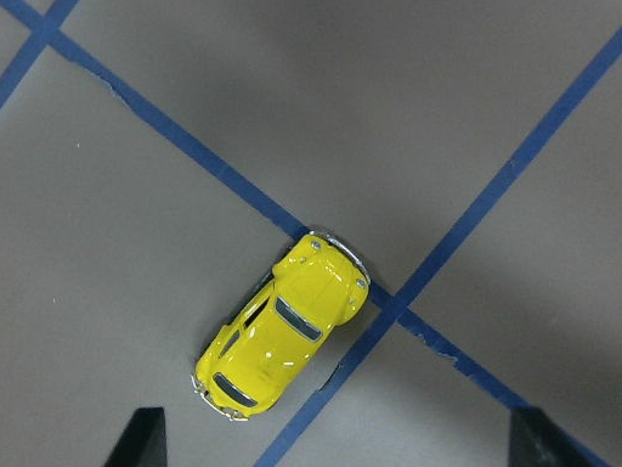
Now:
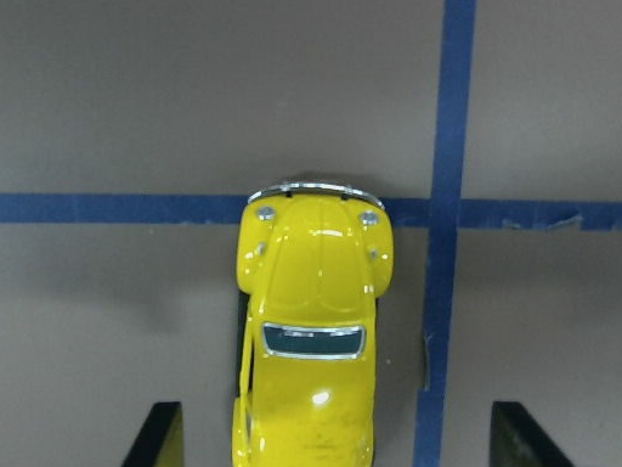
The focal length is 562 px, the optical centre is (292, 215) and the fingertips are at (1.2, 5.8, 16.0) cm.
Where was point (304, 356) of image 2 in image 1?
[289, 324]
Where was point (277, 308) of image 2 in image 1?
[290, 293]
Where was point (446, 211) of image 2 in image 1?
[396, 308]
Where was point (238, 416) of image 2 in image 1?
[224, 334]
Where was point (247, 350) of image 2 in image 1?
[255, 302]
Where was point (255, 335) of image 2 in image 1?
[271, 298]
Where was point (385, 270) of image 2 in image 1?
[349, 315]
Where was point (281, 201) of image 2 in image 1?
[325, 244]
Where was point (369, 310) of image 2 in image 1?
[330, 327]
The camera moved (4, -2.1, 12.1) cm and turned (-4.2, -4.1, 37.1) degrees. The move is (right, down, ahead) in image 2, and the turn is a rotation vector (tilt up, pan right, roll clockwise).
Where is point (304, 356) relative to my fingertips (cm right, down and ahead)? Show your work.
In image 1: (289, 324)
Lens distortion: small
Corrected for the turn = (289, 324) rotated by (4.2, 4.1, -37.1) degrees = (380, 252)
Disparity in y = 252 - 356 = -104 px
Pixels from centre = 252 - 215 = 37 px
Depth = (focal length * move down - pixels from centre * move ahead) / disparity = (562 * (-2.1) - 37 * 12.1) / (-104) = (-1180.2 - 447.7) / (-104) = -1627.9 / (-104) = 15.7 cm
Right of the camera = (x - centre x) * depth / focal length = (304 - 292) * 15.7 / 562 = 0.3 cm
Down from the camera = (y - centre y) * depth / focal length = (356 - 215) * 15.7 / 562 = 3.9 cm
Offset = (right, down, depth) - fingertips = (0.3, 3.9, 15.7) - (1.2, 5.8, 16.0) = (-0.9, -1.9, -0.3) cm
Between the fingers? no
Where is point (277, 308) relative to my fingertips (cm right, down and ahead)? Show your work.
In image 1: (290, 293)
Lens distortion: small
Corrected for the turn = (290, 293) rotated by (4.2, 4.1, -37.1) degrees = (362, 227)
Disparity in x = 362 - 277 = 85 px
Pixels from centre = 362 - 292 = 70 px
Depth = (focal length * move right - pixels from centre * move ahead) / disparity = (562 * 4 - 70 * 12.1) / 85 = (2248 - 847) / 85 = 1401 / 85 = 16.5 cm
Right of the camera = (x - centre x) * depth / focal length = (277 - 292) * 16.5 / 562 = -0.4 cm
Down from the camera = (y - centre y) * depth / focal length = (308 - 215) * 16.5 / 562 = 2.7 cm
Offset = (right, down, depth) - fingertips = (-0.4, 2.7, 16.5) - (1.2, 5.8, 16.0) = (-1.6, -3.1, 0.5) cm
Between the fingers? no
